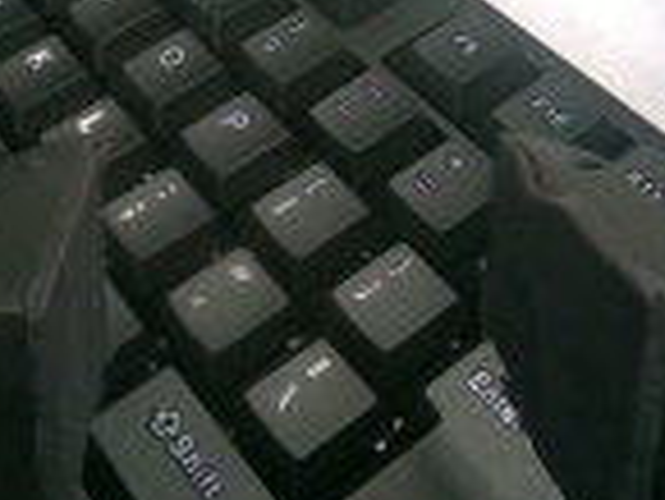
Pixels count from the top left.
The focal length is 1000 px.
1. Pixel (x=323, y=25): more than 220 millimetres from the lens or not?
no
2. Can you tell how far pixel (x=66, y=332) is from the camera?
About 81 millimetres.
3. is the camera less than 300 millimetres away from pixel (x=199, y=332)
yes
